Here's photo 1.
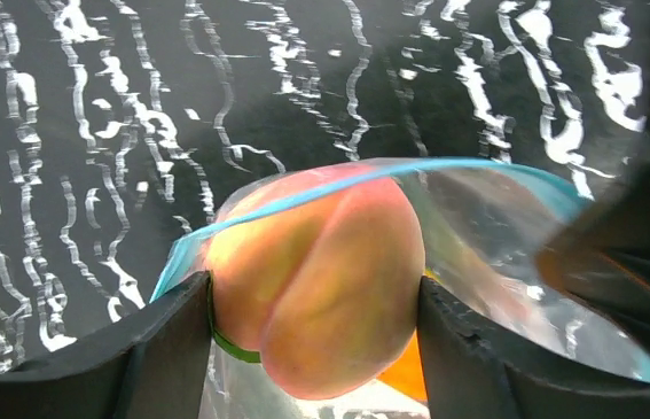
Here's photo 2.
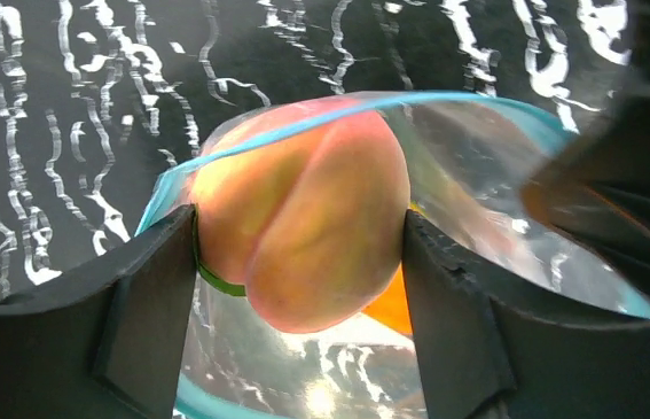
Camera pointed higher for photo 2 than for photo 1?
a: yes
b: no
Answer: b: no
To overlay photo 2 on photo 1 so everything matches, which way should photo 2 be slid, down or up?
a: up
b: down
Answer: b: down
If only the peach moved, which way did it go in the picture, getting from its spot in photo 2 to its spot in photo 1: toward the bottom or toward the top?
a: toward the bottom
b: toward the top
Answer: a: toward the bottom
